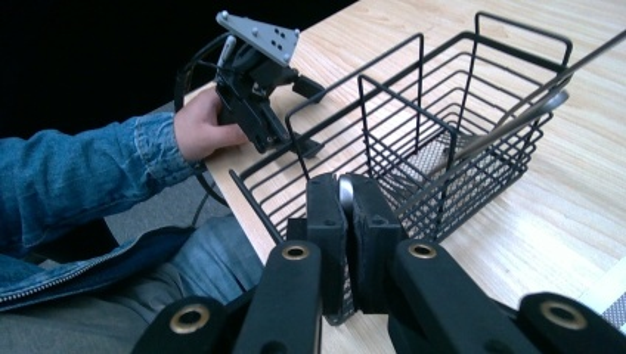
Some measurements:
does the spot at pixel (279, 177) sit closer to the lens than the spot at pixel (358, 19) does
yes

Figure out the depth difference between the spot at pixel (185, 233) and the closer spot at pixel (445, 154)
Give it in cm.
12.7

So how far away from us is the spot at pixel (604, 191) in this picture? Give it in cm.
27.1

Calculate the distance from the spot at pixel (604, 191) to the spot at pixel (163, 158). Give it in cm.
42.2

